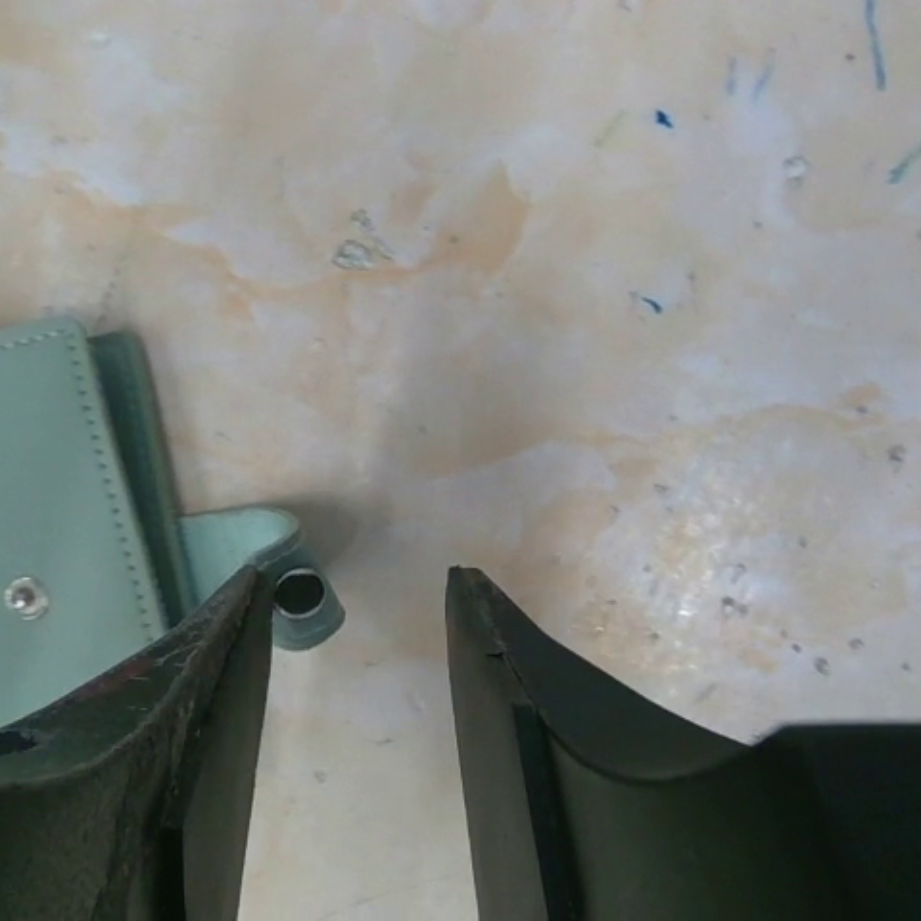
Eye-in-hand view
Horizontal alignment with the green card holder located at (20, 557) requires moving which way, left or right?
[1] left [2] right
1

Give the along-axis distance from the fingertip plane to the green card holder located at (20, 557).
12 mm.

